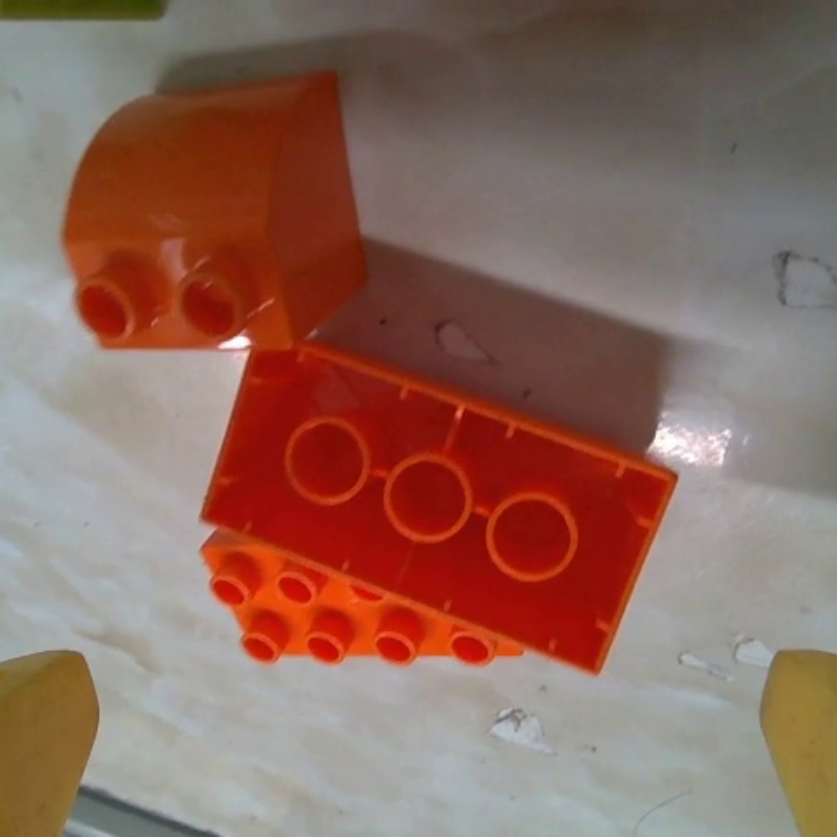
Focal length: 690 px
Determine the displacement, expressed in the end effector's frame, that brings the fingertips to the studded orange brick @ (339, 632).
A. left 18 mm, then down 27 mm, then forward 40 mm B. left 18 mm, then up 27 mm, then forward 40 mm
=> A. left 18 mm, then down 27 mm, then forward 40 mm
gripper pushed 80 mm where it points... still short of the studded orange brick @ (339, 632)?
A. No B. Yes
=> A. No
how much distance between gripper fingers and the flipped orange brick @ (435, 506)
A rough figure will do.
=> 25 mm
